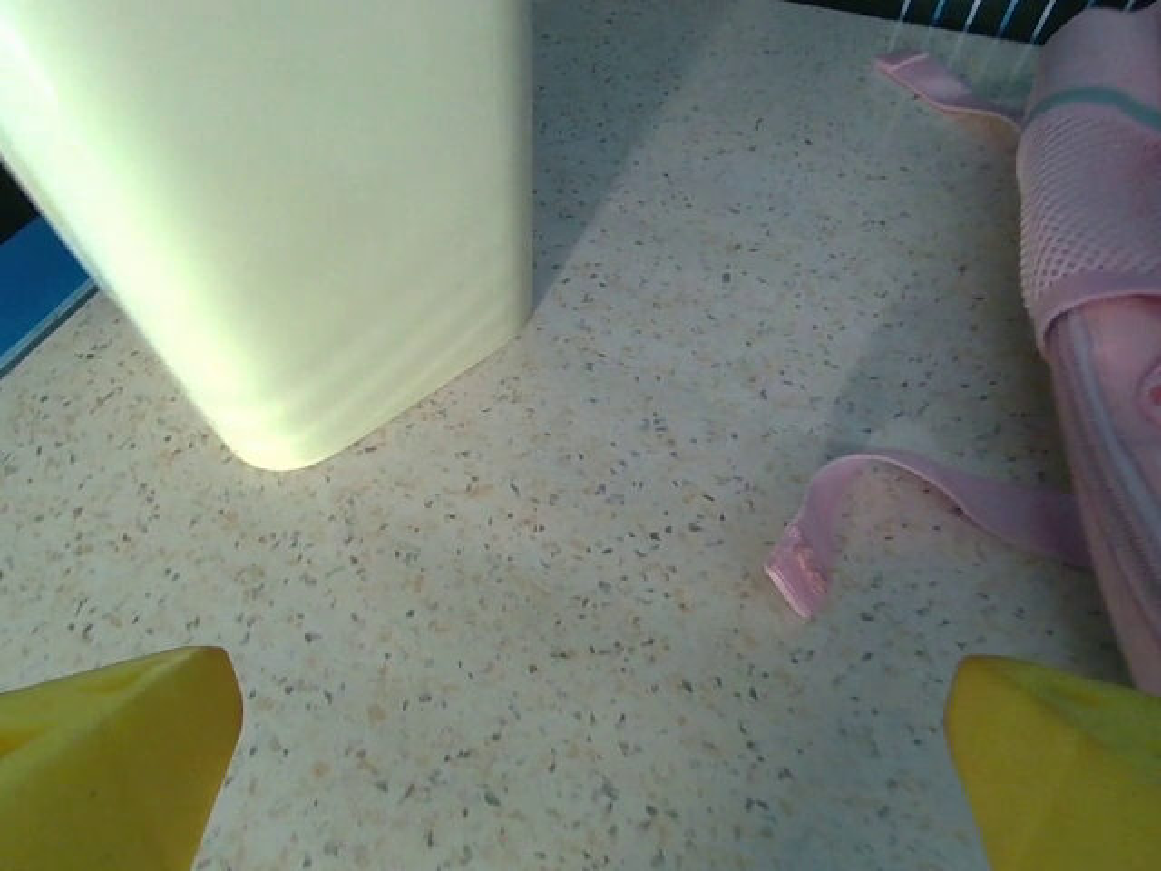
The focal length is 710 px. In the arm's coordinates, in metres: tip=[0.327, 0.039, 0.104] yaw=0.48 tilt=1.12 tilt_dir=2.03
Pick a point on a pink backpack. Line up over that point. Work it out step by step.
Pink backpack: pixel (1091, 122)
Going straight down, the gripper lands at: (569, 812)
Gap right in the picture ≈ 0.172 m
Gap up in the picture ≈ 0.206 m
Picture right, in the arm's axes = (cos(yaw), sin(yaw)) = (cos(0.48), sin(0.48)) = (0.887, 0.462)
Picture up, in the arm's axes = (-sin(yaw), cos(yaw)) = (-0.462, 0.887)
Move = gap right * picture right + gap up * picture up = 0.172 * (0.887, 0.462) + 0.206 * (-0.462, 0.887) = (0.057, 0.262) m
Goal = tip + move = (0.327, 0.039) + (0.057, 0.262) = (0.384, 0.301) m
Distance to move = sqrt(0.057^2 + 0.262^2) = 0.268 m
Lined up before the move (within 0.02 m)? 0.268 >= 0.02, so no
